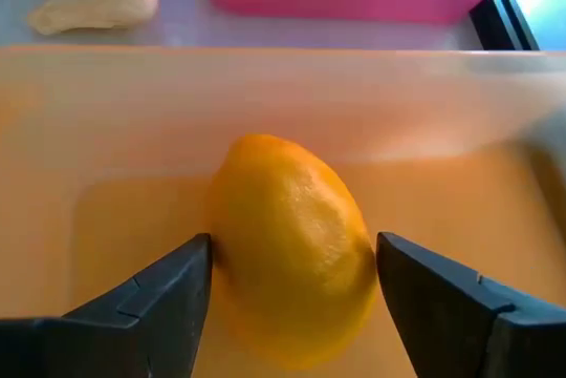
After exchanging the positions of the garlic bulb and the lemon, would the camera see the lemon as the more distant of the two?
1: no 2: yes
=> 2
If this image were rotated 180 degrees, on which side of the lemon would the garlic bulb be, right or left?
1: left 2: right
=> 2
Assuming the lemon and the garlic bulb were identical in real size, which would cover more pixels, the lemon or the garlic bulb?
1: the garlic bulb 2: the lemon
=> 2
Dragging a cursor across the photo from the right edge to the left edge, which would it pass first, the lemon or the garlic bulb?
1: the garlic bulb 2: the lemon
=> 2
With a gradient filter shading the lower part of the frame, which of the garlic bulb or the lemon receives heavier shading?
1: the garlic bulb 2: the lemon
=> 2
